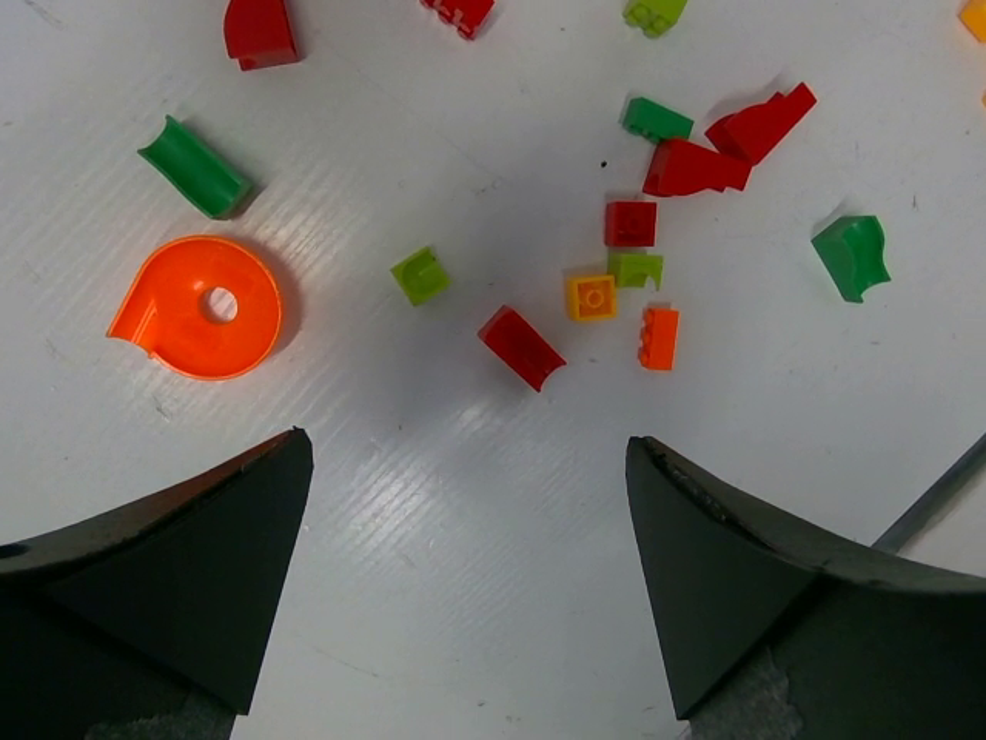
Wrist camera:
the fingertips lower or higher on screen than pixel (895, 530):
Higher
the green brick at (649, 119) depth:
21.4cm
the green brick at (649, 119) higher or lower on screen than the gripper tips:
Higher
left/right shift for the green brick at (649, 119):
Right 6.1cm
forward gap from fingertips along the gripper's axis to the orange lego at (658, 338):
8.0cm
